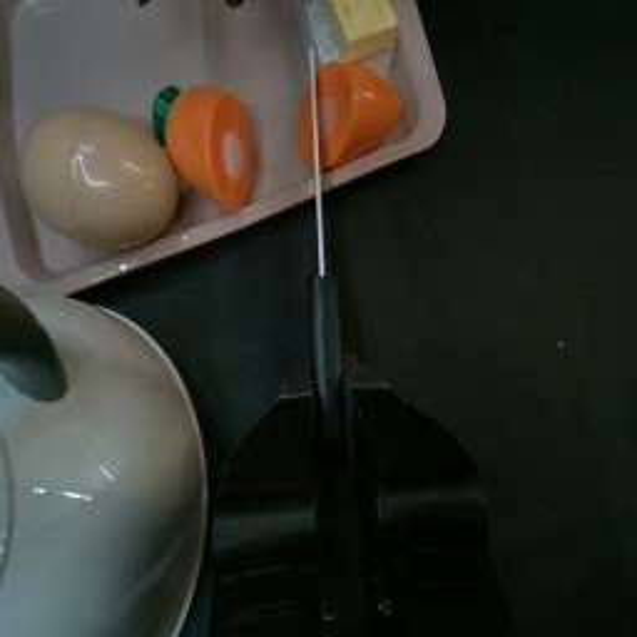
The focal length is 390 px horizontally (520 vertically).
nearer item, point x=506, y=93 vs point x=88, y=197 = point x=88, y=197
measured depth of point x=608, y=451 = 17.0 cm
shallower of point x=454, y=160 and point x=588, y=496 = point x=588, y=496
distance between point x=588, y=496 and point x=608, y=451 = 1.8 cm
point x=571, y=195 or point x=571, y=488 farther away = point x=571, y=195
